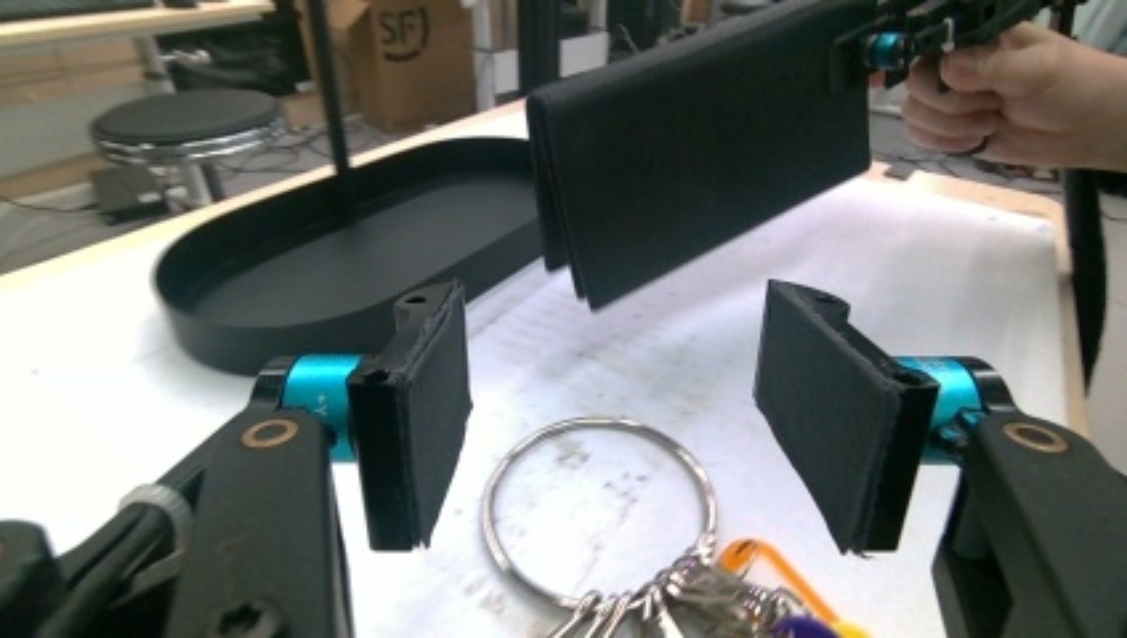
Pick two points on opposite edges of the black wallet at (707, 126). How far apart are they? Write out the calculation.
Actual size ≈ 9.4 cm
Edge pixels: (677, 43), (745, 231)
Apparent size = sqrt((745 - 677)^2 + (231 - 43)^2) = 200 px
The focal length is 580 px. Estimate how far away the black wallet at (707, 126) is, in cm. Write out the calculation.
Distance from the camera = focal length * actual size / apparent size = 580 * 9.4 / 200 = 27.3 cm
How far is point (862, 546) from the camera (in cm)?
7.9
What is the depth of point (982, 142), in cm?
34.2
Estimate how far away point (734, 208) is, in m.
0.282
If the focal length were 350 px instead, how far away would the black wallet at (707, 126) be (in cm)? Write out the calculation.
Distance from the camera = focal length * actual size / apparent size = 350 * 9.4 / 200 = 16.4 cm
